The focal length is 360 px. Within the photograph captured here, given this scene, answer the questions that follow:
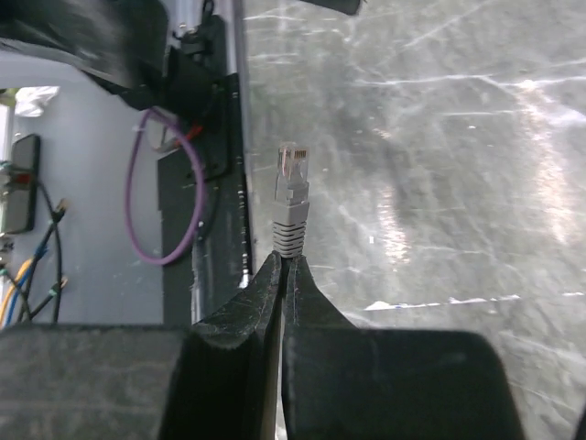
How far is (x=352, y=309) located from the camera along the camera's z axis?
292mm

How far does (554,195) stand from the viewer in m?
0.234

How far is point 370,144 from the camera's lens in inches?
12.08

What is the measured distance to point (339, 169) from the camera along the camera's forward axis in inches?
12.52

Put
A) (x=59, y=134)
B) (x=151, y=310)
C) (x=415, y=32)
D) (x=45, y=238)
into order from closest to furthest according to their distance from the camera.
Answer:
(x=415, y=32) → (x=151, y=310) → (x=45, y=238) → (x=59, y=134)

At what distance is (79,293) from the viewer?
1.595 ft

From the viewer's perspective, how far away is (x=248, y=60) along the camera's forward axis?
1.305ft

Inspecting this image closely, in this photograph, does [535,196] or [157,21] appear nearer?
[535,196]

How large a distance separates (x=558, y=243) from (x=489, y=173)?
0.206ft

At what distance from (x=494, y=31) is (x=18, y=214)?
0.711 m

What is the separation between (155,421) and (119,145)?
1.746 feet

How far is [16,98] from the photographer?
1.986 feet

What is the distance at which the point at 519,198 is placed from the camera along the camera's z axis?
0.801 feet

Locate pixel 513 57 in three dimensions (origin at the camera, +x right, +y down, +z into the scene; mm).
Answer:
(155, -117, 259)

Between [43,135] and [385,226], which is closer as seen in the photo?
[385,226]

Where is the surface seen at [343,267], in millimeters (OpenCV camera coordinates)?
(37, 41, 302)

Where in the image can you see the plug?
(291, 194)

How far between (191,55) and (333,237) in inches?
11.50
